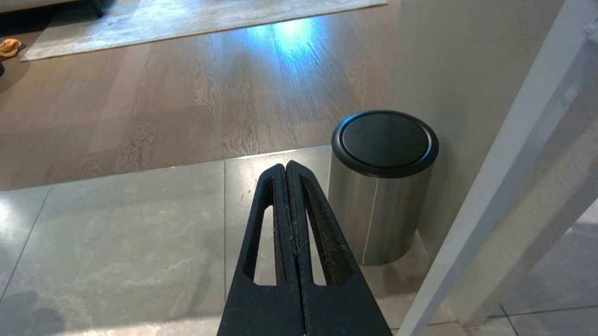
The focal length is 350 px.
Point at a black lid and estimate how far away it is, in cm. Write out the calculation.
Location: (386, 140)
Edges: (331, 144), (438, 144)
Size in pixels = 438 - 331 = 107 px
Real size ~ 20.1 cm
Distance from the camera = focal length * real size / size in pixels = 350 * 20.1 / 107 = 65.7 cm
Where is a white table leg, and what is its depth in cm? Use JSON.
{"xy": [507, 182], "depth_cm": 26.1}
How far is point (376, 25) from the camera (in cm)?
164.1
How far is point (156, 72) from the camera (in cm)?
159.1
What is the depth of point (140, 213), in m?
1.041
